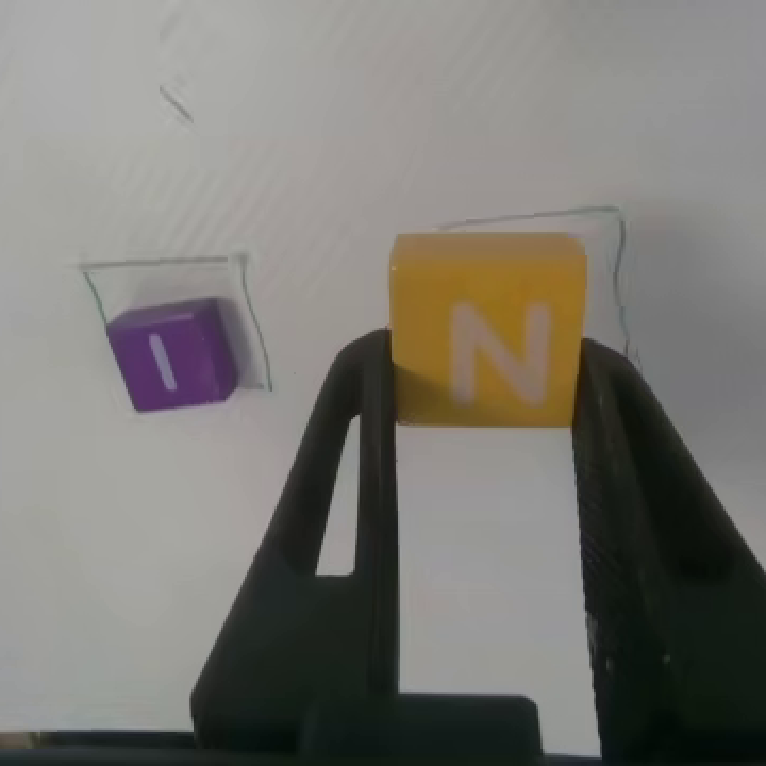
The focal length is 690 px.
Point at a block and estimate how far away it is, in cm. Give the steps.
Location: (486, 288)
Opposite edges: (488, 232), (488, 424)
Apparent size = 424 − 232 = 192 px
Physical size ≈ 3.2 cm
Depth = focal length × physical size ÷ apparent size = 690 × 3.2 ÷ 192 = 11.5 cm
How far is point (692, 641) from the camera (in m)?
0.07
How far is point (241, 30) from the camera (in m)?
0.18
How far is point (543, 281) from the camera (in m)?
0.11
